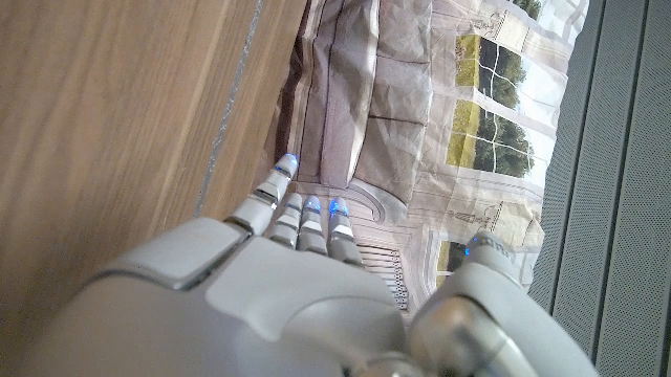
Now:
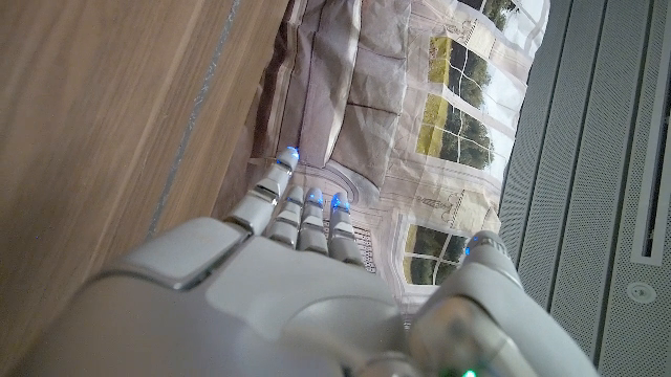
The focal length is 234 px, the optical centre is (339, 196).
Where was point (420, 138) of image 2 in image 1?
[451, 148]
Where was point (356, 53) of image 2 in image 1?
[376, 63]
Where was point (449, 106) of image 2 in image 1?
[481, 110]
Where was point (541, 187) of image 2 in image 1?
[583, 183]
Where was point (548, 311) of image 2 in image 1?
[599, 322]
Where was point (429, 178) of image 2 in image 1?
[462, 191]
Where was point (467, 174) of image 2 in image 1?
[504, 184]
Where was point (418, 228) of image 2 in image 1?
[451, 245]
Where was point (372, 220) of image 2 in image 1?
[401, 238]
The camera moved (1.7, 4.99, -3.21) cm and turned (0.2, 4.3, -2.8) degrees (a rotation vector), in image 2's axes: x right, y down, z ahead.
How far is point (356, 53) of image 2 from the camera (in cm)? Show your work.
In image 1: (376, 63)
Lens distortion: small, but non-square pixels can throw off triangulation
Depth ≈ 63.5 cm
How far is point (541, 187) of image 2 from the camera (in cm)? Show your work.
In image 1: (583, 183)
Lens distortion: small
Corrected for the turn = (583, 183) rotated by (-0.2, -4.3, 2.8) degrees = (549, 195)
Parallax in x = 549 − 541 = 8 px, too small to triangulate
Depth ≈ 137.5 cm
